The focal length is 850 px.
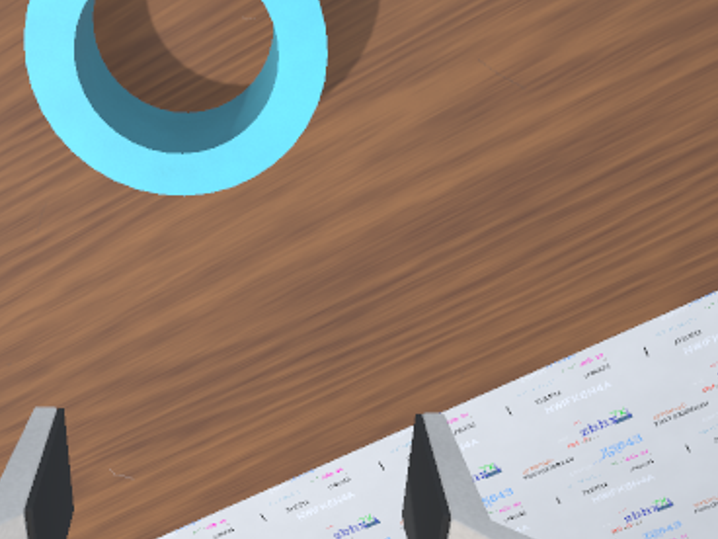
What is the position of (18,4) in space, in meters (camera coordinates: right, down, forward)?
(-0.140, -0.109, 0.337)

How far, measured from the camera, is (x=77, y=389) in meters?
0.435

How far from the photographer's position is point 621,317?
454 millimetres

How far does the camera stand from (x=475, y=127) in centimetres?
39.1

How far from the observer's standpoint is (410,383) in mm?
459

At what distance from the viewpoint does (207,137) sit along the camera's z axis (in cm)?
34.0

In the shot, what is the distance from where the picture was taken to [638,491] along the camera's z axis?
58.70 inches

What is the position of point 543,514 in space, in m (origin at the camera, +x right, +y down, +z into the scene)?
(0.306, 0.412, 1.494)

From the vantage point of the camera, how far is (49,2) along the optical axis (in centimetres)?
29.3

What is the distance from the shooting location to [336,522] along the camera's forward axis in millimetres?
1451

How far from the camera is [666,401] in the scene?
139.9 centimetres
